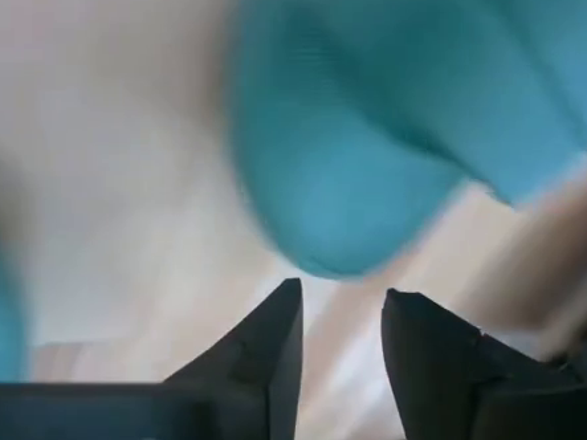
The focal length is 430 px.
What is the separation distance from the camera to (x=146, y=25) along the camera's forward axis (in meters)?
0.102

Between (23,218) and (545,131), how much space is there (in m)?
0.148

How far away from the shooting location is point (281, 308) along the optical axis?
8.6cm

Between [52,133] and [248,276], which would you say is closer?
[52,133]

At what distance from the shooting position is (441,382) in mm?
69

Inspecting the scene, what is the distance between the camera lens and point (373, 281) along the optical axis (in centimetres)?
21.7

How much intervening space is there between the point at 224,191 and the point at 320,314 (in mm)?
101

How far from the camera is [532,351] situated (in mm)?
296

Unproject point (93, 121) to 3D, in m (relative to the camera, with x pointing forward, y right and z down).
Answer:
(0.112, -0.052, -0.026)

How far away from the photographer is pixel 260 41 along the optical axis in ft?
0.369

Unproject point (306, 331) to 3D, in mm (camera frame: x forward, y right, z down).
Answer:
(225, 7, 59)

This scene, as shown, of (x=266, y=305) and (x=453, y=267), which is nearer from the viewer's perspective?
(x=266, y=305)

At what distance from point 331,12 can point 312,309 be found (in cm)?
14.1

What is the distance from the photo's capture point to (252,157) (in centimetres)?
12.5

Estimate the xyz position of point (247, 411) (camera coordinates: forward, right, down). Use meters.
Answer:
(0.045, -0.005, 0.020)

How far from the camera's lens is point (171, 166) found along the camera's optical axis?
0.130 metres

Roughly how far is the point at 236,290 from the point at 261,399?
0.421 ft

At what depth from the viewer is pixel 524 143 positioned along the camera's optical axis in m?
0.117

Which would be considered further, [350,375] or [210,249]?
[350,375]

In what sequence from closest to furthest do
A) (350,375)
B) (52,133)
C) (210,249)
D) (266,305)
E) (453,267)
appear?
1. (266,305)
2. (52,133)
3. (210,249)
4. (453,267)
5. (350,375)

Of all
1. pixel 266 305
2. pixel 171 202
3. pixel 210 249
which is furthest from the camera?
pixel 210 249

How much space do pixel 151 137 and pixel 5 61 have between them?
3.7cm

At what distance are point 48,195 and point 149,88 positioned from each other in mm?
42
